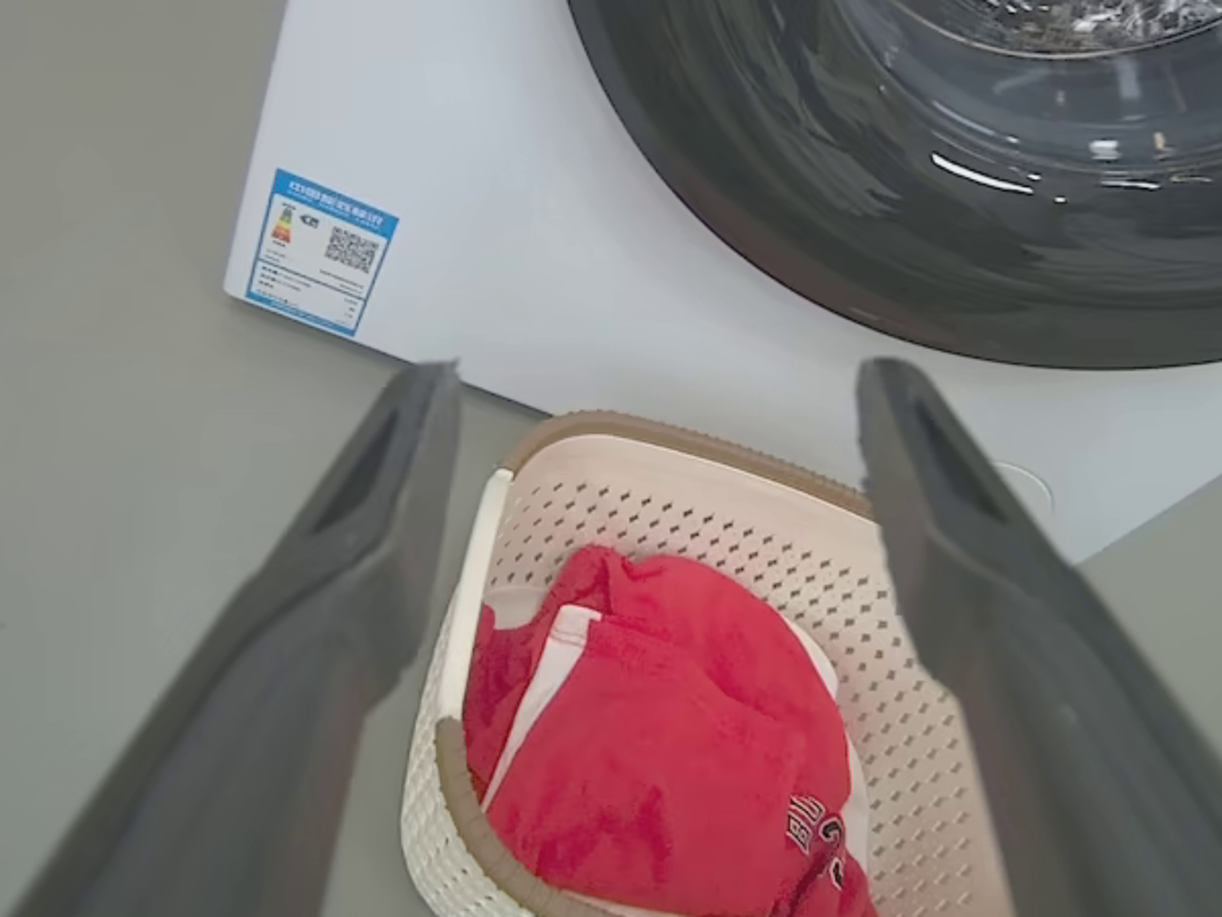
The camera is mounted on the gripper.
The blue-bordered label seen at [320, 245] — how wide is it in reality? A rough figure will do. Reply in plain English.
Looks like 0.07 metres.
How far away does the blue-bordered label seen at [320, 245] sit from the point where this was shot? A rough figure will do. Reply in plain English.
About 0.58 metres.
